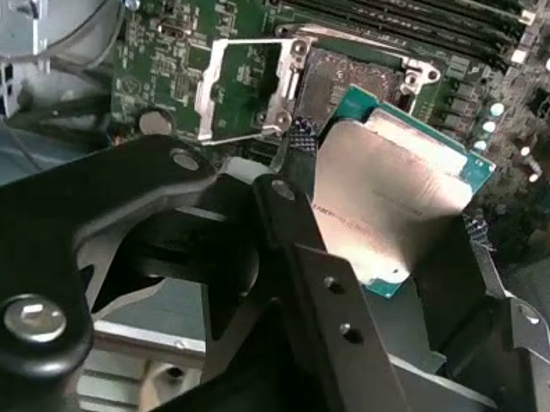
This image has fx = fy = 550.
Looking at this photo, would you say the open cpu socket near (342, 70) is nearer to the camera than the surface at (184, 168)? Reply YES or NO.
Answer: NO.
